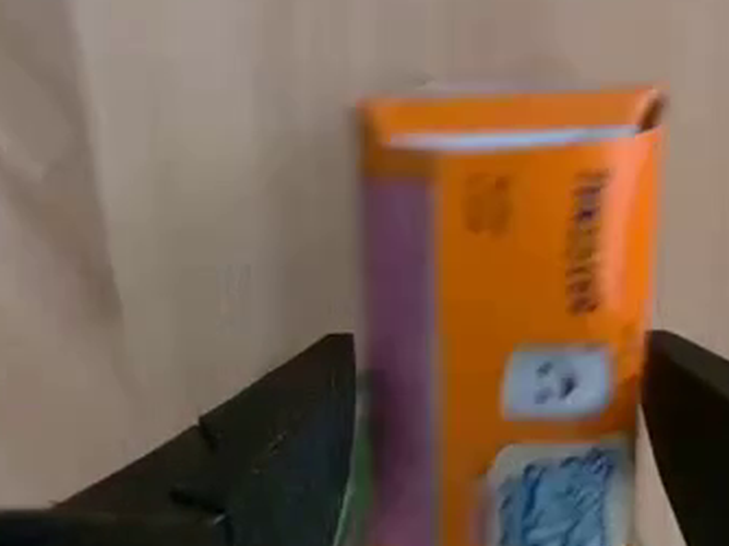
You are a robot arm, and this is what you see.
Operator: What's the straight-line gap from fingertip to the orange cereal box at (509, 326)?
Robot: 1.9 cm
